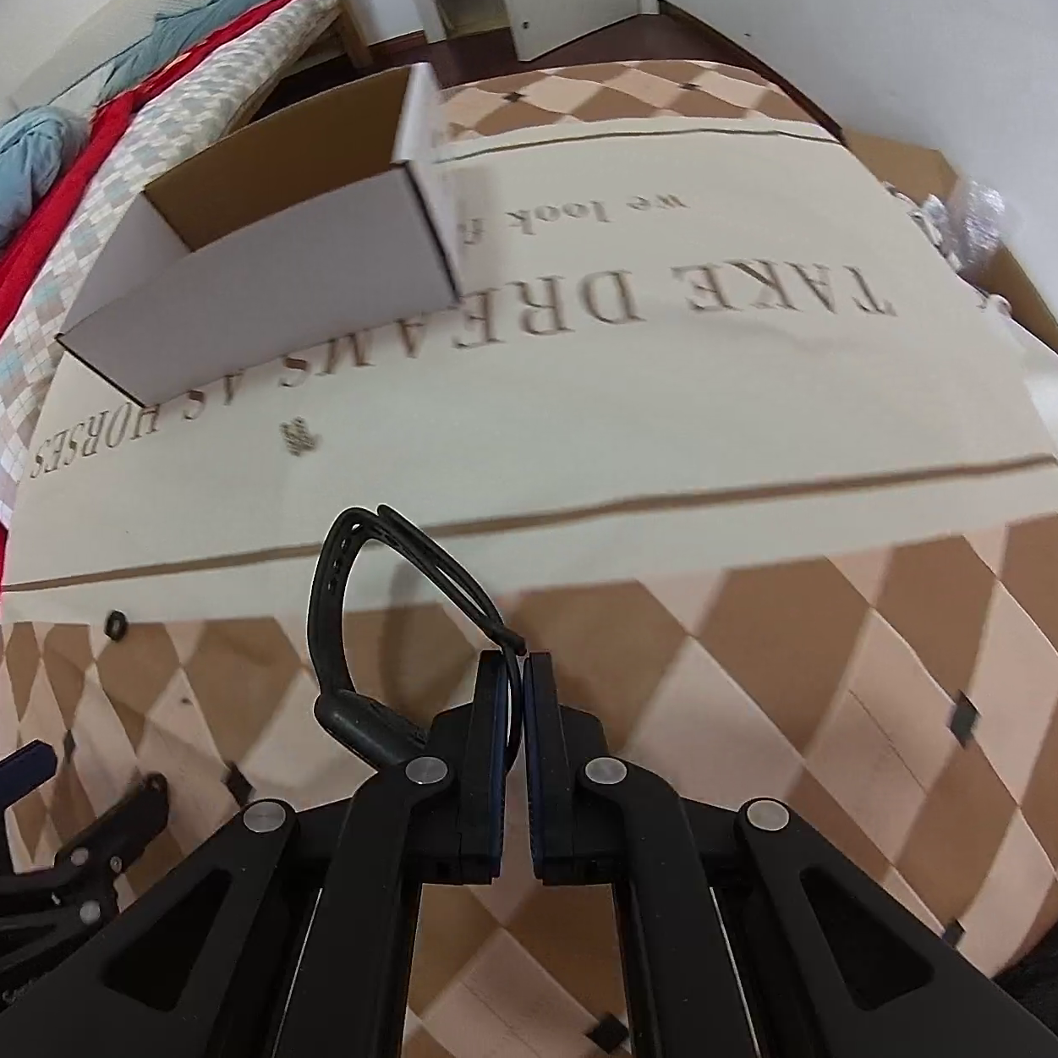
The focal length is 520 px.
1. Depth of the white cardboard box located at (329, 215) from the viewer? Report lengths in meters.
0.143
